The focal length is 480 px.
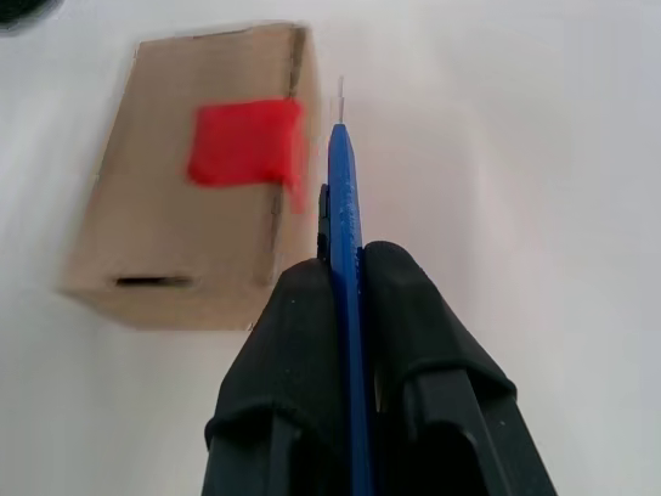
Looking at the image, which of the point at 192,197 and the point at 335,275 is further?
the point at 192,197

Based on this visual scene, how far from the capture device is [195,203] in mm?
205

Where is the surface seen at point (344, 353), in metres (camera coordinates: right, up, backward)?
(0.002, -0.015, -0.069)

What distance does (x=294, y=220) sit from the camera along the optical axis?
205mm

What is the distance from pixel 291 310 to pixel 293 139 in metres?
0.152

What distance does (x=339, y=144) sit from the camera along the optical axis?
11.3cm

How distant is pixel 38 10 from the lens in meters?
0.181

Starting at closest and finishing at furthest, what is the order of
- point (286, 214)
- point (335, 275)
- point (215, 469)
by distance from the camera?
point (215, 469) → point (335, 275) → point (286, 214)

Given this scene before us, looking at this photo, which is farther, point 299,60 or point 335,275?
point 299,60

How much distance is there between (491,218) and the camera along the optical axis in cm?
24.2

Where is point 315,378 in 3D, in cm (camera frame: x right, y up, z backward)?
(-0.2, -1.6, -6.0)

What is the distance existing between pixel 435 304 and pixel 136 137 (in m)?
0.204

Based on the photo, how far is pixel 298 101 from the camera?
0.222 meters

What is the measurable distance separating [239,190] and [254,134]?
0.029 m

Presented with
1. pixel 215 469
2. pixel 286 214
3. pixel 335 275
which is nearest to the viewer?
pixel 215 469

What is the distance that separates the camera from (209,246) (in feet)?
0.635

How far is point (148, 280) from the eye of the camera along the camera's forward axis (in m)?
0.192

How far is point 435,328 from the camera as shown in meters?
0.065

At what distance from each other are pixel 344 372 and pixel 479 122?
23.4cm

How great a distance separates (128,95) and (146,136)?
3.2 centimetres

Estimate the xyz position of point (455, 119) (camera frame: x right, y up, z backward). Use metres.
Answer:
(0.071, 0.074, -0.272)

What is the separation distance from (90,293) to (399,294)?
0.564 ft

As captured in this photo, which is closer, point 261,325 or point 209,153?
point 261,325
